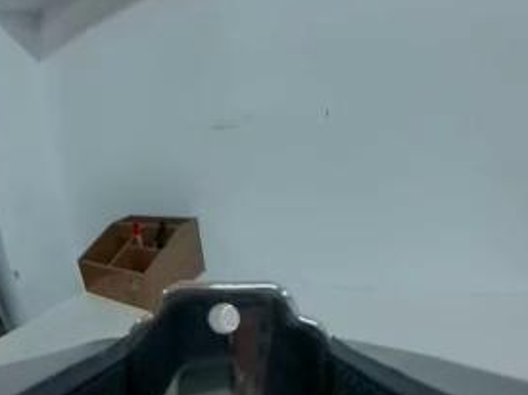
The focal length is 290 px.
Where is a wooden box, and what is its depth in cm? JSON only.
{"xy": [120, 269], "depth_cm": 46.9}
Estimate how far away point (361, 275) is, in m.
0.438
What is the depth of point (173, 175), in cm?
56.5
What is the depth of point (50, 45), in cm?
66.9
